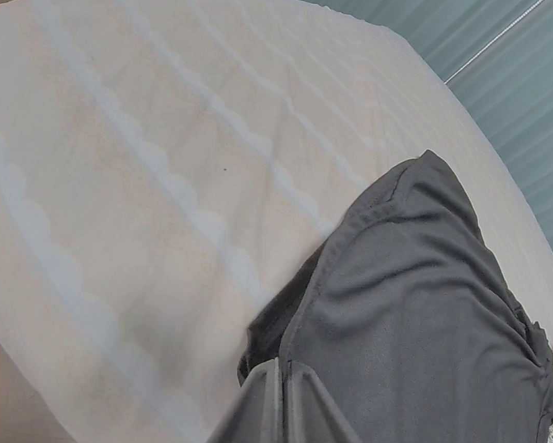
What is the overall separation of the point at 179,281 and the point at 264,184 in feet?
0.30

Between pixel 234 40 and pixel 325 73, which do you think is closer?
pixel 234 40

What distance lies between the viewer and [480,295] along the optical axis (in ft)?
0.89

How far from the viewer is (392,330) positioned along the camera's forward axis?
186 mm

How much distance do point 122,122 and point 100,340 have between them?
0.422ft

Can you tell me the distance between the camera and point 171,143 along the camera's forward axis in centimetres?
16.5

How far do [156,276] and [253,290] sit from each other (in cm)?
5.4

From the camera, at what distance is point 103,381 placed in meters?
0.10

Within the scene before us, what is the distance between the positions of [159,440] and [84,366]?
0.05m

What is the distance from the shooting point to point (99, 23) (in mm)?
175

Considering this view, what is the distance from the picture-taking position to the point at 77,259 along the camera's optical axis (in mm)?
110

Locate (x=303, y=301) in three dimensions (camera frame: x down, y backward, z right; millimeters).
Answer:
(46, -150, 16)

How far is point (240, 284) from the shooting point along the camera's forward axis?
0.484 ft

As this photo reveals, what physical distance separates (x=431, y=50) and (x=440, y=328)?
1.57 m

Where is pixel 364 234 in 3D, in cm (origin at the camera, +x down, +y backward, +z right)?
(1.1, -20.8, 7.0)

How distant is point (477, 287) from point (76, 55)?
1.488 ft

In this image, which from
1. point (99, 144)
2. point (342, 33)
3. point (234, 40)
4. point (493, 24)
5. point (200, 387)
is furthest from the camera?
point (493, 24)

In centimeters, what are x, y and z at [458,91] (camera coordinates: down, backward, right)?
(-71.9, -121.4, 99.4)

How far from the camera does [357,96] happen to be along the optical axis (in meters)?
0.36

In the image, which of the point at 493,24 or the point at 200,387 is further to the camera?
the point at 493,24

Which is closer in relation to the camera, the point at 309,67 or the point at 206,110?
the point at 206,110

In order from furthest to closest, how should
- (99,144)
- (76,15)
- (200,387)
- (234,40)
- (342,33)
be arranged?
(342,33) > (234,40) > (76,15) > (99,144) > (200,387)

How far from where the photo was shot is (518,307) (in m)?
0.31
